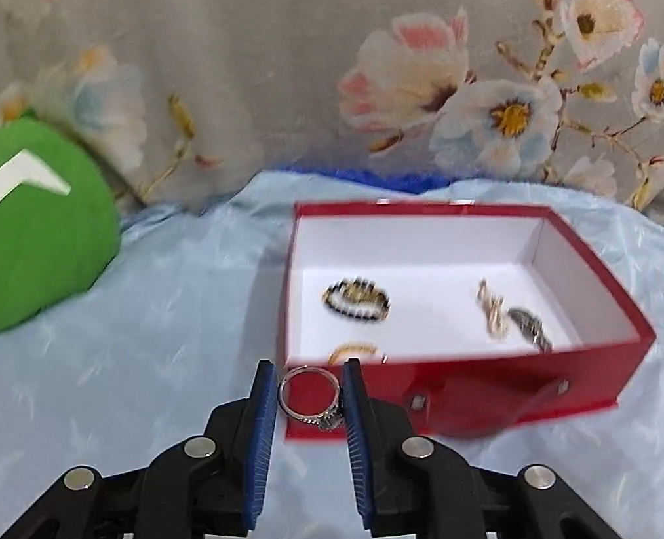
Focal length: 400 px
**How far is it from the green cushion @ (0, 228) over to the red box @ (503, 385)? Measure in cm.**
around 55.3 cm

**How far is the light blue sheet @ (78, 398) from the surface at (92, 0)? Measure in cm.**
around 46.5 cm

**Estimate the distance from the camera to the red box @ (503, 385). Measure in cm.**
around 27.6 cm

